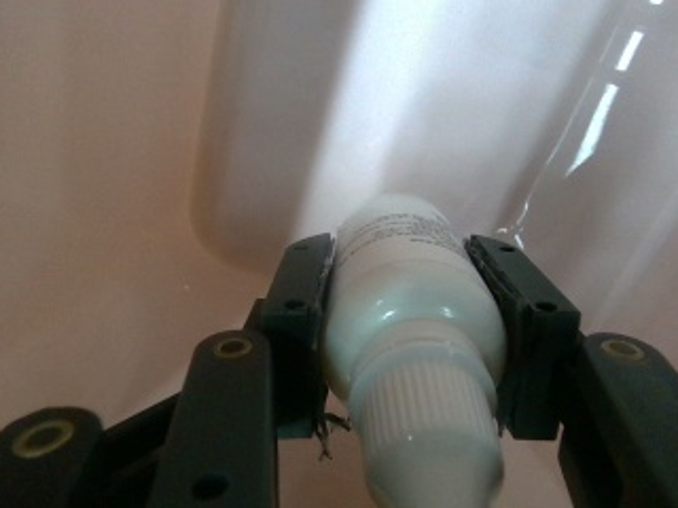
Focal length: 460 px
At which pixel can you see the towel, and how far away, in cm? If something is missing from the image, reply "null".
null
